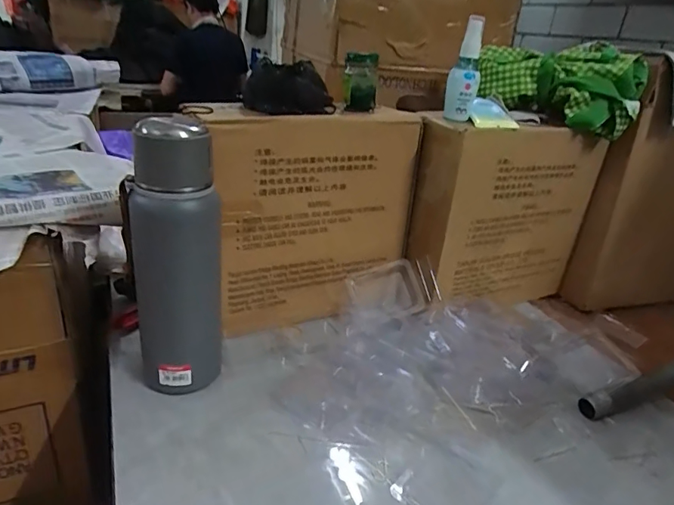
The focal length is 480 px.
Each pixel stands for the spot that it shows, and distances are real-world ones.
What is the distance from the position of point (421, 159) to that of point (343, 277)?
0.621 ft

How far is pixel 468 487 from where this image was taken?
436mm

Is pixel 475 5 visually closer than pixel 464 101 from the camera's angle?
No

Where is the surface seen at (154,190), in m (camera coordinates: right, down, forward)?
(-0.158, -0.054, 0.415)

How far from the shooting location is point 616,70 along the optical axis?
0.62 m

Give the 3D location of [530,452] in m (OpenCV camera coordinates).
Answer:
(0.194, 0.200, 0.480)

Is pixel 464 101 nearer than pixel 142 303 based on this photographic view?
No

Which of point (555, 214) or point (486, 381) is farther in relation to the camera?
point (555, 214)

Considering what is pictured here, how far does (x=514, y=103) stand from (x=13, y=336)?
2.364ft

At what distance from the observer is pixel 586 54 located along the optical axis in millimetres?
663

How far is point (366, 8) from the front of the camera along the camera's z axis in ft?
2.48

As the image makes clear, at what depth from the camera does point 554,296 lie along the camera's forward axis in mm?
810

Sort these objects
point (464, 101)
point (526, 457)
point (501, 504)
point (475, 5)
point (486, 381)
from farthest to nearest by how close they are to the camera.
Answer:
point (475, 5), point (464, 101), point (486, 381), point (526, 457), point (501, 504)

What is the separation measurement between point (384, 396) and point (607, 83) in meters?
0.49

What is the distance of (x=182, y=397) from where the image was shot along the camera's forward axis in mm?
508

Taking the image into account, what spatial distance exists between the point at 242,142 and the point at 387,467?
0.35m

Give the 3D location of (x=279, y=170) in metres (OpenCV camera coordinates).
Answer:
(-0.066, -0.094, 0.549)

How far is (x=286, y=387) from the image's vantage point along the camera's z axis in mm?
525

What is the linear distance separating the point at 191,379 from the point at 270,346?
112 mm

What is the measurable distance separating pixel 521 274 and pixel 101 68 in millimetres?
1280

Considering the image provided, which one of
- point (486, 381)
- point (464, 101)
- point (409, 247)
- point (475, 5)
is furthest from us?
point (475, 5)

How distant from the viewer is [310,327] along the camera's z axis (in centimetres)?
65.8

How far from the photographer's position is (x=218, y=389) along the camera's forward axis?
0.52m
